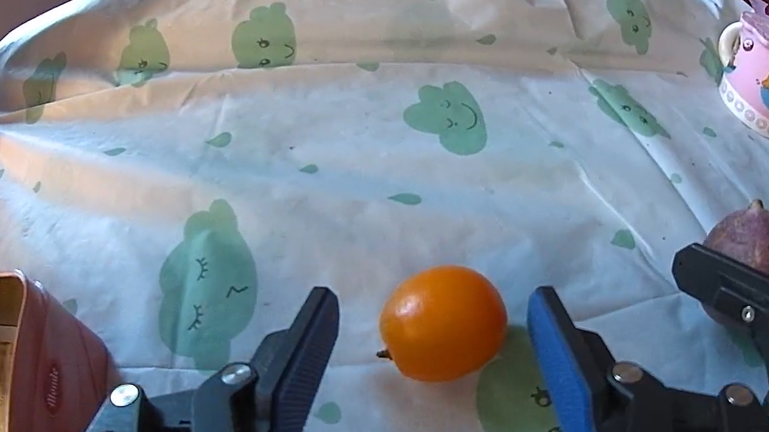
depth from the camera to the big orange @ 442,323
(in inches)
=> 4.2 in
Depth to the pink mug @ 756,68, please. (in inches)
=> 9.4 in
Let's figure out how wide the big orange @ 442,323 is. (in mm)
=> 37 mm
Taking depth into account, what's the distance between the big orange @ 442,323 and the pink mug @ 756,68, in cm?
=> 32.7 cm
